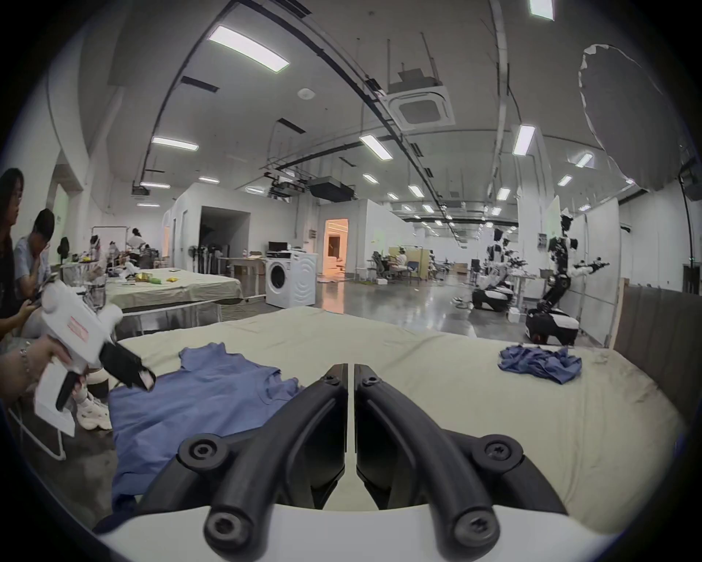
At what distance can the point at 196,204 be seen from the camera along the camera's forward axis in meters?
5.188

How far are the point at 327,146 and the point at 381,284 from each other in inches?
212.87

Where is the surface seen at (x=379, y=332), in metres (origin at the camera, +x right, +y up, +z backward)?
(0.135, -0.235, -0.946)

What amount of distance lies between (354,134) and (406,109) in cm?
398.5

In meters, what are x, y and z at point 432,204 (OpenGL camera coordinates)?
(3.340, 3.142, -7.701)

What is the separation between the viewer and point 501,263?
3.245 metres

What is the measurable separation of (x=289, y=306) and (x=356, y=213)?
18.657ft

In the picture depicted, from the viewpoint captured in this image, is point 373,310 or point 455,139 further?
point 455,139

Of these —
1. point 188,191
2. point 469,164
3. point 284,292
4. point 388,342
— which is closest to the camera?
point 388,342

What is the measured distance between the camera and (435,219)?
7417 mm

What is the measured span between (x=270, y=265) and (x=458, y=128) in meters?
6.821

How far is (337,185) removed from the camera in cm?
676.0

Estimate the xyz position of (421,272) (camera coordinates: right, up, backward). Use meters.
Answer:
(2.485, 0.335, -7.091)

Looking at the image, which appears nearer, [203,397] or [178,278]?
[203,397]

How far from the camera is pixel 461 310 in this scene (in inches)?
137.89

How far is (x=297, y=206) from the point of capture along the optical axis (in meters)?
8.188

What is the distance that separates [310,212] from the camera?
8006mm

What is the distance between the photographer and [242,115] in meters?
4.410

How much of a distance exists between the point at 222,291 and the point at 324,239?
694.3 cm

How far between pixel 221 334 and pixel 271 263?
7.934 ft

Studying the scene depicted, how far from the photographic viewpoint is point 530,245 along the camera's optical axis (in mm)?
4235

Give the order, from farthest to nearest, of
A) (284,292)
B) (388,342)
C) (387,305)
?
(387,305), (284,292), (388,342)

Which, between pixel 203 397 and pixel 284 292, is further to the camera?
pixel 284 292
